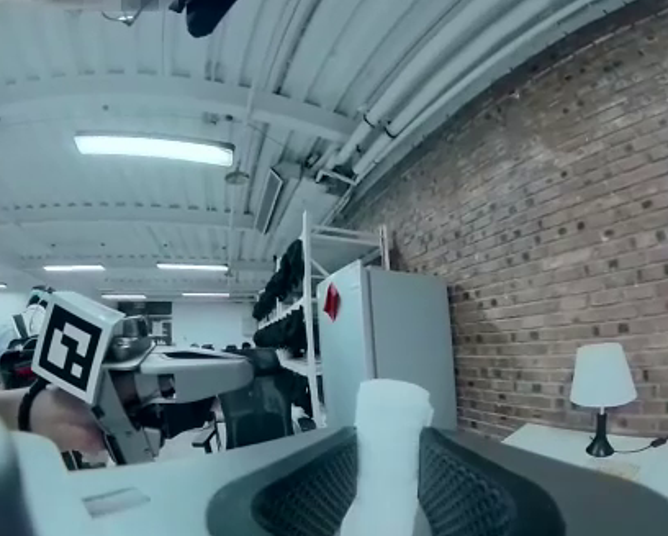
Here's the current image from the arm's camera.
* **the surface at (434,102) distance from viewpoint:** 4.0 feet.
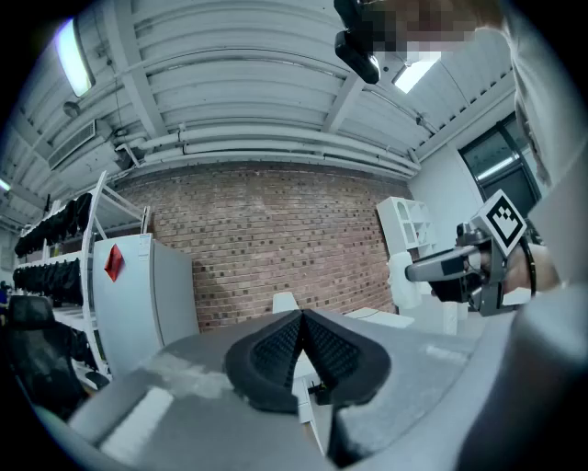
* **the surface at (231,138) distance from viewpoint:** 3.7 feet.
